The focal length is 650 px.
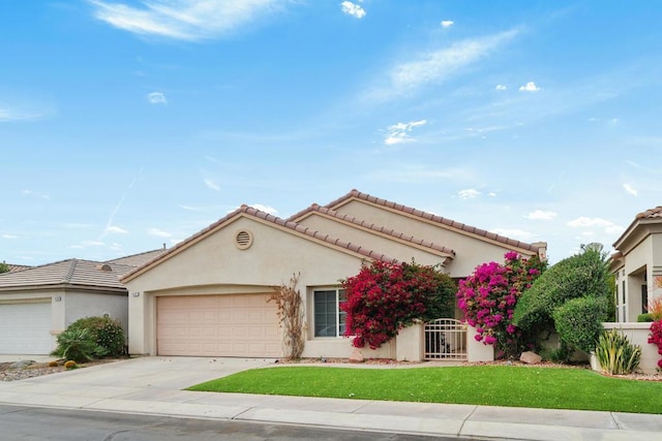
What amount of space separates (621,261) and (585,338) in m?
11.5

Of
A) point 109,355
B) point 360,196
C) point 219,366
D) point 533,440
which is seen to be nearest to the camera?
point 533,440

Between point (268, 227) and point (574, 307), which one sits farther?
point (268, 227)

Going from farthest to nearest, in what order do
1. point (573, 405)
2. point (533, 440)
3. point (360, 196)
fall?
point (360, 196), point (573, 405), point (533, 440)

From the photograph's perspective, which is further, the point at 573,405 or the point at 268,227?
the point at 268,227

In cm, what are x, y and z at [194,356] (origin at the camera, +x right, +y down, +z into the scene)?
(-460, 462, 2192)

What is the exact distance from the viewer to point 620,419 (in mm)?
10625

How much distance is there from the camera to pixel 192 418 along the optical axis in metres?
11.9

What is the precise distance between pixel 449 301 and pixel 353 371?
16.1ft

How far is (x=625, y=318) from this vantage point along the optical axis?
24469 millimetres

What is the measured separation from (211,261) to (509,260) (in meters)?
9.79

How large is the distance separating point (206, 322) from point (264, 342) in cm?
240

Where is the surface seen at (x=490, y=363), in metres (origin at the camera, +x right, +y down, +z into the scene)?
(4.14, 3.70, 16.81)

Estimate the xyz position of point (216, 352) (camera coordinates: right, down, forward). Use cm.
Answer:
(-381, 441, 2161)

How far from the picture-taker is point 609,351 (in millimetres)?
14305

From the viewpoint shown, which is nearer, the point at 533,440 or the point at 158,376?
the point at 533,440

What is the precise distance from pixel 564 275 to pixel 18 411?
12.9 metres

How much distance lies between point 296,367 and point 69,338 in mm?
8594

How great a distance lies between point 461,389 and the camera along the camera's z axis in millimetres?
13055

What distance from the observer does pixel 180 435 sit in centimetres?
1045

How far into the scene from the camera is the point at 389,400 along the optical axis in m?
12.8

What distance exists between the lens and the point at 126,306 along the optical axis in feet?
87.7

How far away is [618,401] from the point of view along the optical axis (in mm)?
11617
